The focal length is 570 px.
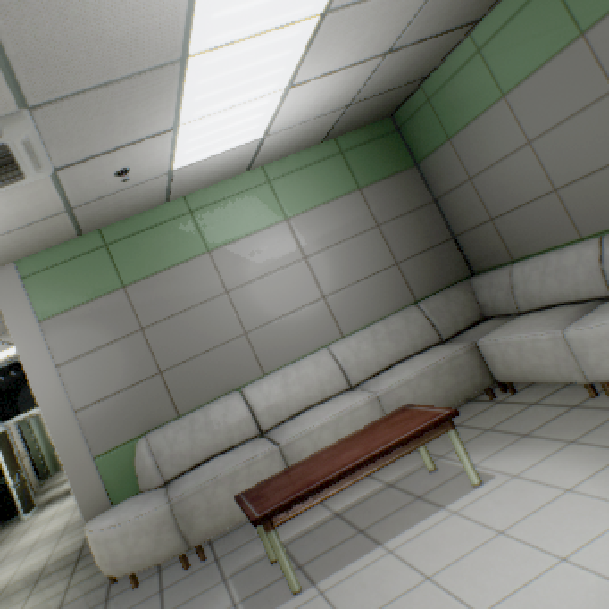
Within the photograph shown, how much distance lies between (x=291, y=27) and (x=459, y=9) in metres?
1.86

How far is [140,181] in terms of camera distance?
16.7 ft

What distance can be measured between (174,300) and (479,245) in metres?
3.53

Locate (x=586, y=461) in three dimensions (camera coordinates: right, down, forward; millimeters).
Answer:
(1731, 956, 3906)

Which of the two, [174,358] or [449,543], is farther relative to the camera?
[174,358]

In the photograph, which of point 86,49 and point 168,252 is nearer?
point 86,49

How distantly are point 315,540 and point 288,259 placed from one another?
3048 millimetres

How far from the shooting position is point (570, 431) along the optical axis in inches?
176

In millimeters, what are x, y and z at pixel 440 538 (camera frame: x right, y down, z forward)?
(791, 1393, 3727)

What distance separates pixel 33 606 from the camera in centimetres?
587

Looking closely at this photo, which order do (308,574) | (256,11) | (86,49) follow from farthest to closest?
(308,574), (256,11), (86,49)

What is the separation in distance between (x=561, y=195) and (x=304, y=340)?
291 cm

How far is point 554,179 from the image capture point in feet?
17.7

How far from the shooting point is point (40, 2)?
228 centimetres

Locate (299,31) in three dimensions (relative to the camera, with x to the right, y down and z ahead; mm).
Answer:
(-47, -1848, 3709)

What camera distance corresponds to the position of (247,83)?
13.5 ft

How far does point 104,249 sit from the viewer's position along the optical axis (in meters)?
5.96

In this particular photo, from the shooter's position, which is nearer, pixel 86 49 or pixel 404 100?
pixel 86 49

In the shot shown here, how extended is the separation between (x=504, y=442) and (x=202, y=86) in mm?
3559

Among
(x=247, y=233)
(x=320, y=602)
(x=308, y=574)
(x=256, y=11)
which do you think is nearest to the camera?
(x=256, y=11)

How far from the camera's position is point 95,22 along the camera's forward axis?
259cm

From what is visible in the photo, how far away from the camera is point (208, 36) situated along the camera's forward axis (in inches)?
127

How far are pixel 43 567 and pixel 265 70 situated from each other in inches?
264
